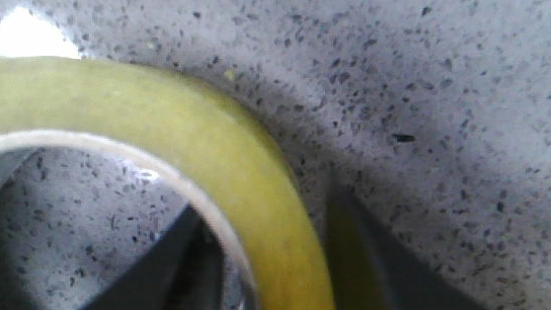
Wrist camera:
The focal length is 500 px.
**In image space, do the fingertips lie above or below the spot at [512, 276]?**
Above.

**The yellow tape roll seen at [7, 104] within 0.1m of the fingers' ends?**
Yes.

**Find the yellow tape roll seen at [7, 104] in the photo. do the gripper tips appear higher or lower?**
Lower.

